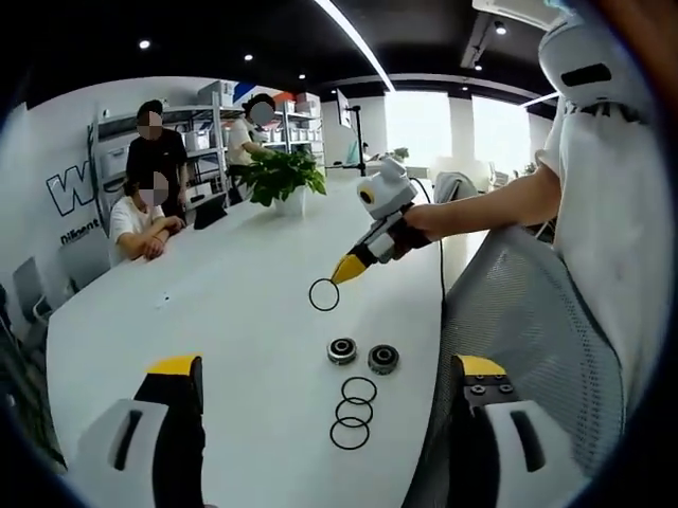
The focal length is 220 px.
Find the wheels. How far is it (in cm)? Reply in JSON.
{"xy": [341, 350], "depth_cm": 28.7}
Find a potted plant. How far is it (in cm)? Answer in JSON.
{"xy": [277, 175], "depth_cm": 83.8}
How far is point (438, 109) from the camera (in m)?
4.19
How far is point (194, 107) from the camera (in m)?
1.70
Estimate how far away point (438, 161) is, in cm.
472.1
